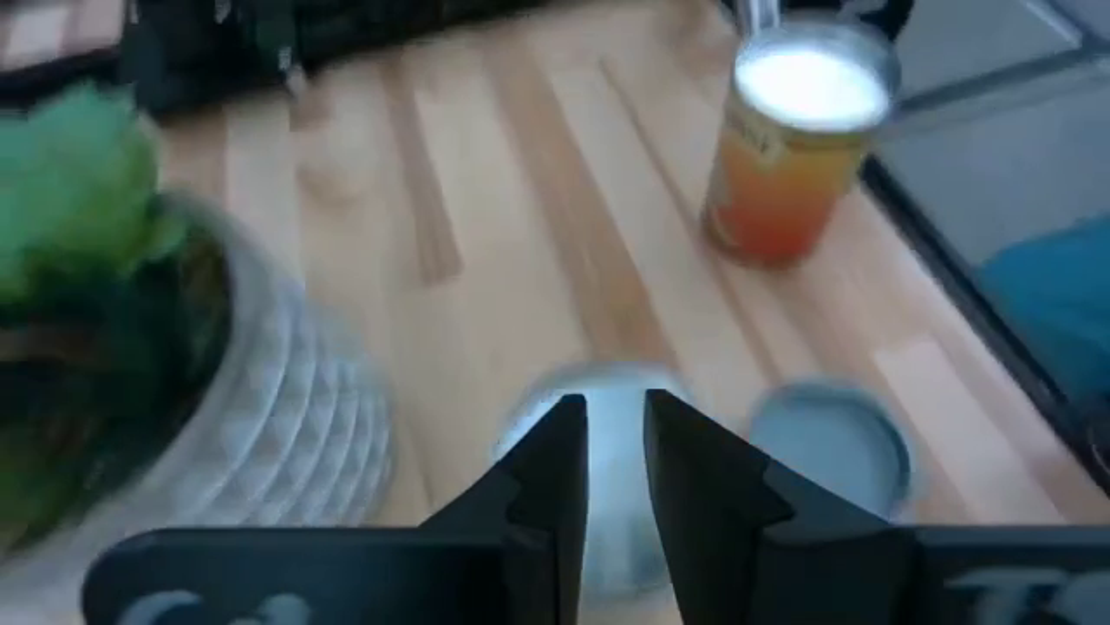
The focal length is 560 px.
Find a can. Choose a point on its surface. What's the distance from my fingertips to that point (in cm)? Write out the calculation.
Where the fingertips would meet: pixel (612, 417), depth ≈ 11.0 cm
Can: pixel (816, 68), depth ≈ 23.0 cm
Forward = object depth − fingertip depth = 23.0 − 11.0 = 12.0 cm
Right of the fingertips ≈ 9.6 cm
Down from the fingertips ≈ -12.3 cm
Distance = √(forward² + right² + down²) = √(12.0² + 9.6² + (-12.3)²) = 19.7 cm
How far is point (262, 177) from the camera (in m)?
0.363
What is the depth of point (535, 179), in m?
0.343
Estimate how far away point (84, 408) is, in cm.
14.6
